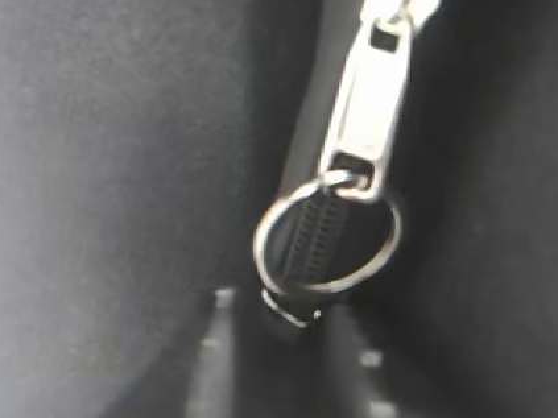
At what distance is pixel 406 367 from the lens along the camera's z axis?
0.092 m

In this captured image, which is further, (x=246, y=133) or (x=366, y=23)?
(x=246, y=133)

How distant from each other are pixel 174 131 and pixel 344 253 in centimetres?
3.4

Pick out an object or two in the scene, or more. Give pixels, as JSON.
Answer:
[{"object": "metal ring", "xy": [326, 240]}]

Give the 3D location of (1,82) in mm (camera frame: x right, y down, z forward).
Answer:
(-46, -21, 106)

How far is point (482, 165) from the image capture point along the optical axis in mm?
85

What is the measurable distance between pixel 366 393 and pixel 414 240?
0.023m

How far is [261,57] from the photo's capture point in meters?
0.100

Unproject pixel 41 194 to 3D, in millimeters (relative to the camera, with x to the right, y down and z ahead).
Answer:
(-41, -3, 112)

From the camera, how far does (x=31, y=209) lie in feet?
0.371

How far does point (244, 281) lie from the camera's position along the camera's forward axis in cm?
11.0

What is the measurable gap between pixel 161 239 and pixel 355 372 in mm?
40

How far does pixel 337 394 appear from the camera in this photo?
9.6 centimetres

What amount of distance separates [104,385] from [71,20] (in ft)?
0.209

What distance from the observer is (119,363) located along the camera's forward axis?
0.117 m

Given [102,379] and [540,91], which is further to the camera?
[102,379]

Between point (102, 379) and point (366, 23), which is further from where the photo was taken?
point (102, 379)

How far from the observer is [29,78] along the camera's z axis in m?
0.105
